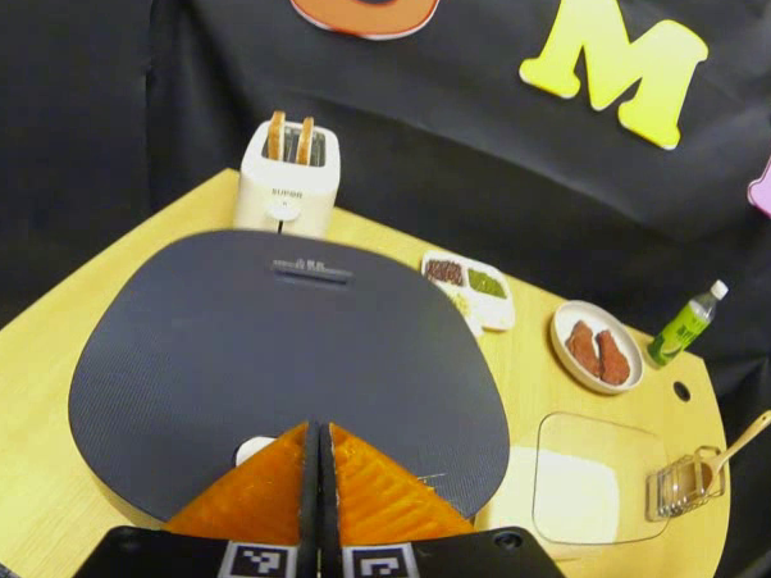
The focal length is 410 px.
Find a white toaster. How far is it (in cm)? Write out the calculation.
Position in the image: (287, 172)
Opposite edges: (241, 168), (338, 181)
Span in the image = sqrt((338 - 241)**2 + (181 - 168)**2) = 98 px
Real span ~ 10.8 cm
Depth = focal length * real span / span in the image = 410 * 10.8 / 98 = 45.2 cm
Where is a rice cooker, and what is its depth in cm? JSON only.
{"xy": [283, 362], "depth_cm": 21.6}
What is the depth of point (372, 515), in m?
0.085
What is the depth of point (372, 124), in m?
0.669
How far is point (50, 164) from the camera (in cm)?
59.7
